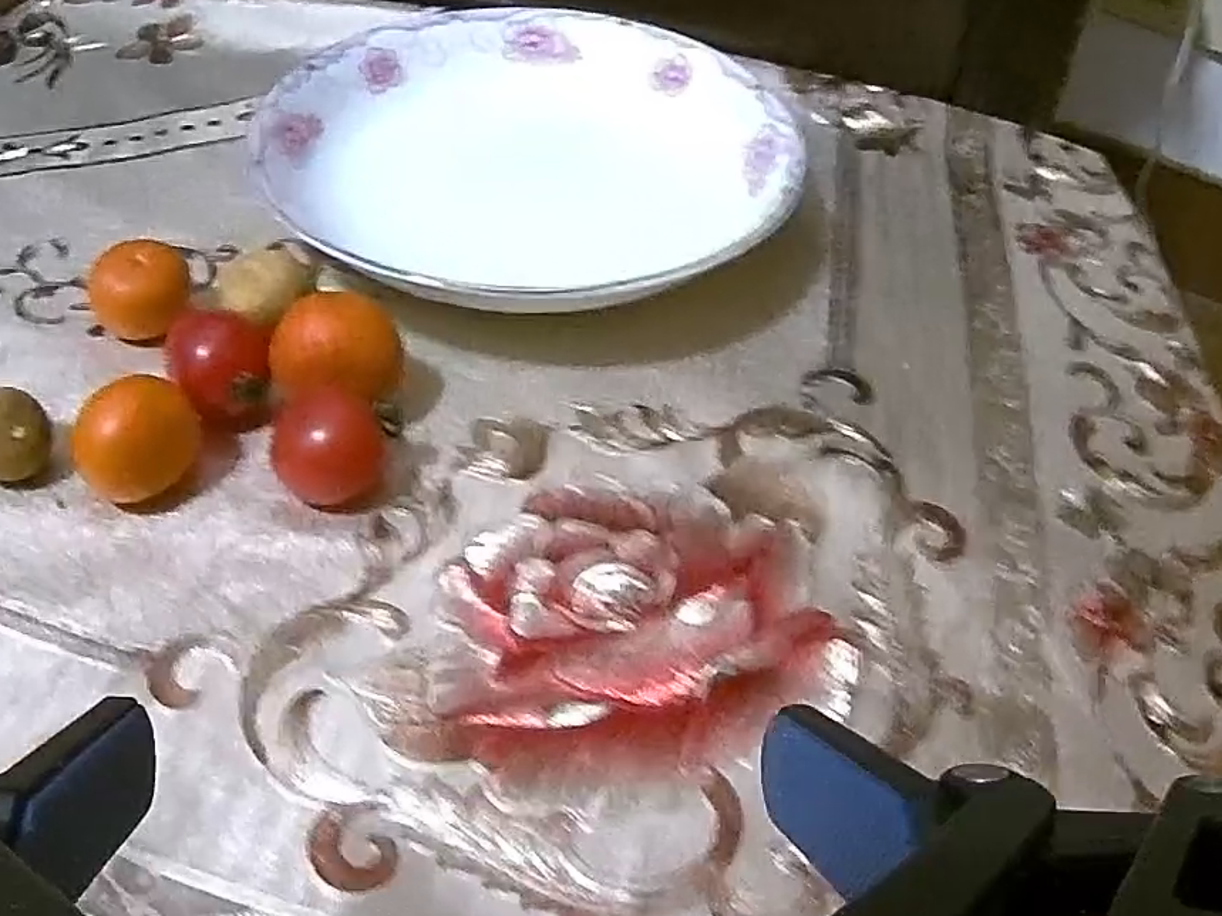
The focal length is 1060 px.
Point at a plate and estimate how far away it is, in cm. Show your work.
Pixel: (529, 157)
Endpoints: (253, 161), (808, 161)
Apparent size = 808 - 253 = 555 px
True size ≈ 17.4 cm
Distance = focal length · true size / apparent size = 1060 · 17.4 / 555 = 33.2 cm
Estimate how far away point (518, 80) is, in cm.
38.2
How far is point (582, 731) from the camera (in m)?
0.217
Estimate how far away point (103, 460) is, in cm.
24.8
